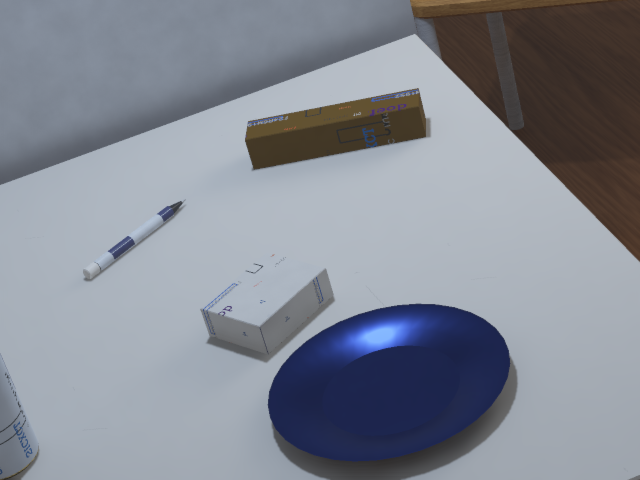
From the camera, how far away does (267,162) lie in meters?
1.792

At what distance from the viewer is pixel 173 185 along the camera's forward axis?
181.3 centimetres

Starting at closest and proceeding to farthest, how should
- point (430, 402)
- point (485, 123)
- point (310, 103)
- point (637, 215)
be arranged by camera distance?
point (430, 402)
point (485, 123)
point (310, 103)
point (637, 215)

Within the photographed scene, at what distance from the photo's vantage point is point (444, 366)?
141.6 centimetres

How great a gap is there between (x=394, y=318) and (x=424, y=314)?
2.8cm

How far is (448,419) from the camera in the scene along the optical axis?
4.411ft

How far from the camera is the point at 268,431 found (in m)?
1.407

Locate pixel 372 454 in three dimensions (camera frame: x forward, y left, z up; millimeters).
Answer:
(1325, -42, -172)

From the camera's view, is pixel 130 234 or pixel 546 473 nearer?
pixel 546 473

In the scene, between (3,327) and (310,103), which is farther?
(310,103)

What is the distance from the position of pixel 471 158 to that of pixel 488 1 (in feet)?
2.751

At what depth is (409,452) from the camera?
1313 mm

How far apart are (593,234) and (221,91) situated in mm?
605

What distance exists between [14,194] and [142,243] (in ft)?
0.781

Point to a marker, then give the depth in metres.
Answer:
[131, 240], 1.715 metres

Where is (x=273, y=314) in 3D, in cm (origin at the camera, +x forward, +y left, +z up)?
(149.5, 4.2, -6.8)

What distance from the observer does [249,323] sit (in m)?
1.492

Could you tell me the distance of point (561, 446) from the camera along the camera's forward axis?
4.266 feet
